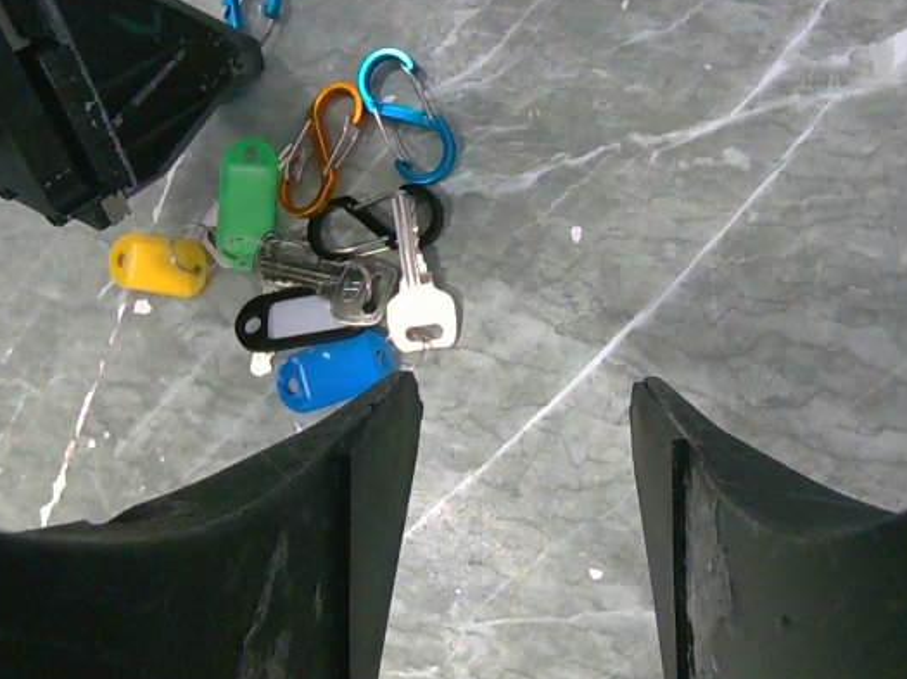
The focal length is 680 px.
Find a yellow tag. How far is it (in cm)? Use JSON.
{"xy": [170, 266], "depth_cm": 25.9}
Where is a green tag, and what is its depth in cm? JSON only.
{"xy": [251, 166], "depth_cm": 24.9}
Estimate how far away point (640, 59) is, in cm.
21.6
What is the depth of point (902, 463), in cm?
19.2
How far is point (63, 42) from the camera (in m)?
0.162
